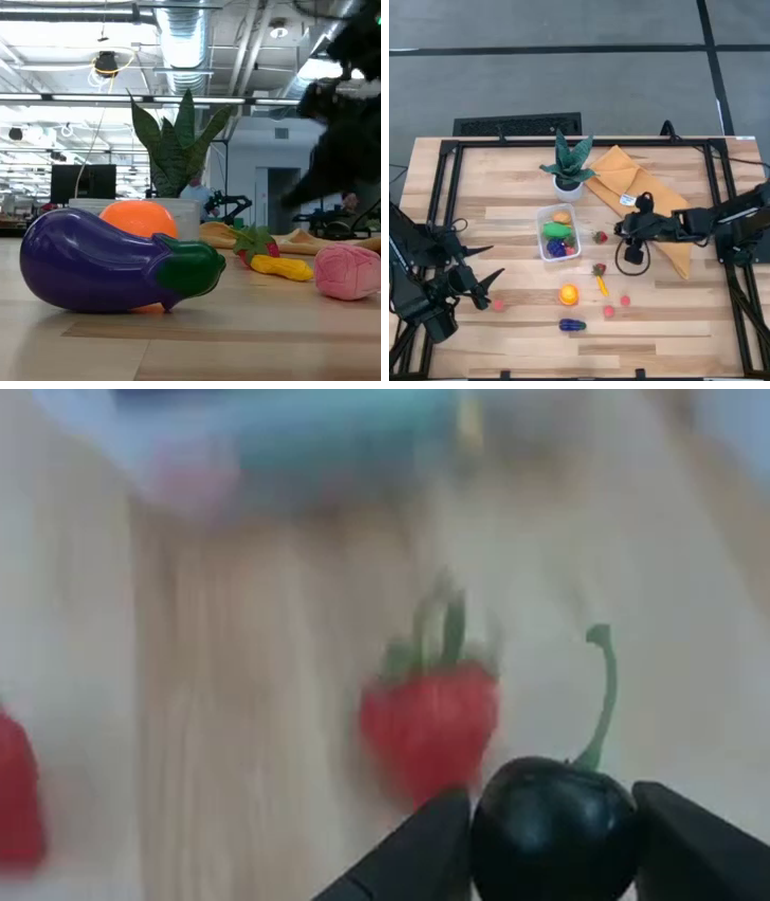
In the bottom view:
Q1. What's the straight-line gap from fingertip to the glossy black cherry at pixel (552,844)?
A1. 1.4 cm

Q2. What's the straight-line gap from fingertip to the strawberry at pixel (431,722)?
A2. 4.9 cm

